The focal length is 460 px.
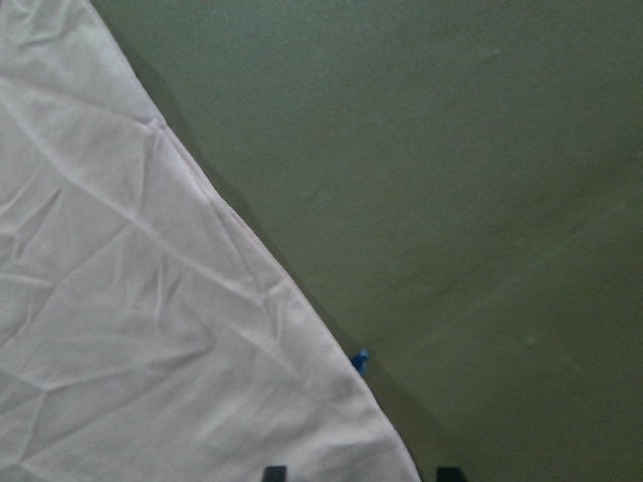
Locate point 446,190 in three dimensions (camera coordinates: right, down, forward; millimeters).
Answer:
(40, -16, 149)

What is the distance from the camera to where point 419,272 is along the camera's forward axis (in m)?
0.152

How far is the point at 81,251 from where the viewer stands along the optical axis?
17.2cm

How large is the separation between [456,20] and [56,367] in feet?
0.617

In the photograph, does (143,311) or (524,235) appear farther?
(143,311)

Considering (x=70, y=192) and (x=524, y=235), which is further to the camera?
(x=70, y=192)

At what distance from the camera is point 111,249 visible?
0.559 feet

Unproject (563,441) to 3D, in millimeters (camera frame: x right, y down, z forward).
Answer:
(76, 64, 146)

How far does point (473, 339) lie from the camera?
150 millimetres

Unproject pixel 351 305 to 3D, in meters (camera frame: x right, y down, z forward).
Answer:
(0.010, 0.022, 0.156)

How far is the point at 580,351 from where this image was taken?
144 mm

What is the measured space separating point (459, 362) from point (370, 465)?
0.152 ft

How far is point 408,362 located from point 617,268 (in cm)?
7.0

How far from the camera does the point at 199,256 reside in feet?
0.538

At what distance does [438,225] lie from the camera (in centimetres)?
15.0

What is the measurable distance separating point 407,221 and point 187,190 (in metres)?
0.077

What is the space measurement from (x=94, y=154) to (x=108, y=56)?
3.5 centimetres

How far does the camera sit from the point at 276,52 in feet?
0.516

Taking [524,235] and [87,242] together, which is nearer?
[524,235]

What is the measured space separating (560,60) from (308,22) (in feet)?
0.264

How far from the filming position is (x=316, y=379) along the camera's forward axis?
0.159 metres
